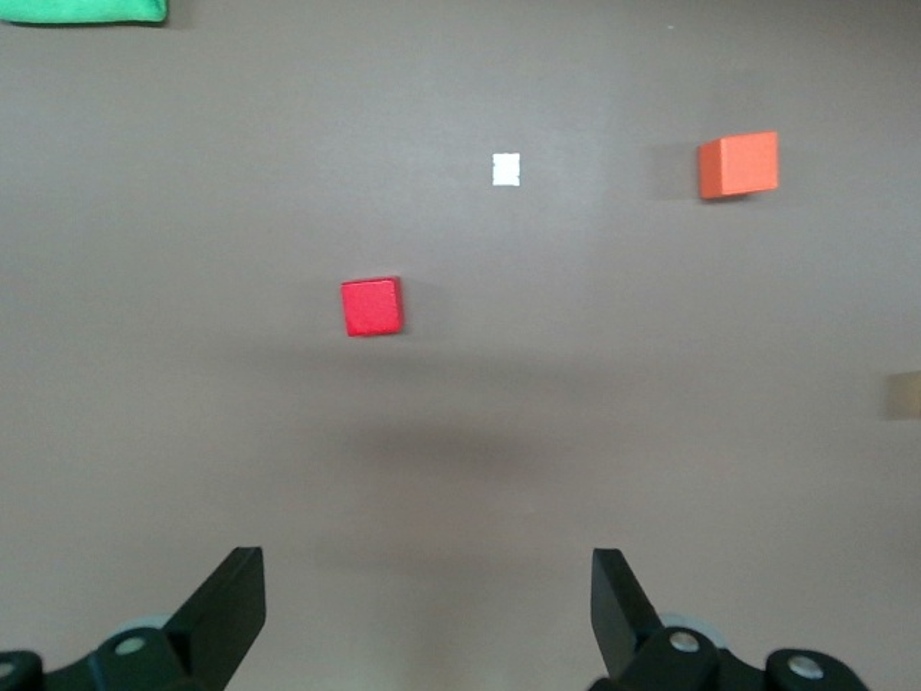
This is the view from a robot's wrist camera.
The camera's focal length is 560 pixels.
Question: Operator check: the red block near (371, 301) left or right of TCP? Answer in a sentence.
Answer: That's left.

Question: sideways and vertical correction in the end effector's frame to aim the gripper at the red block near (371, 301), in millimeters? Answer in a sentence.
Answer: You'd move 75 mm left and 77 mm up.

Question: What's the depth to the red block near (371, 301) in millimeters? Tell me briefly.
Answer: Depth: 509 mm.

